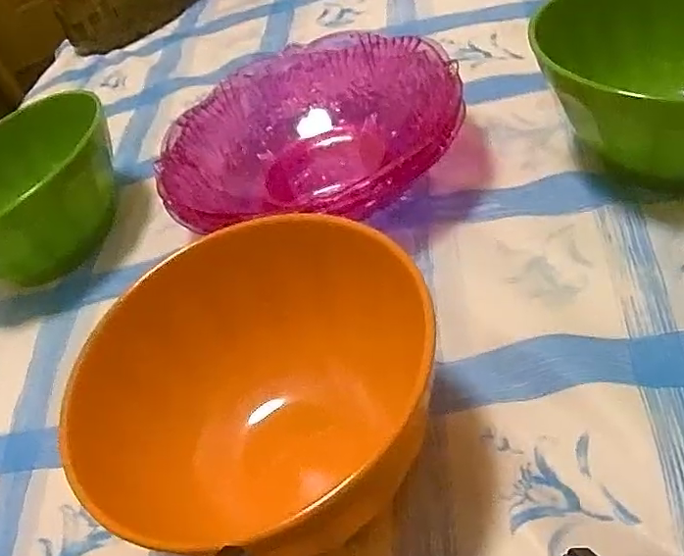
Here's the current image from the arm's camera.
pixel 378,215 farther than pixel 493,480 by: 13 cm.
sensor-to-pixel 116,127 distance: 60 cm.
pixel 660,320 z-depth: 31 cm.
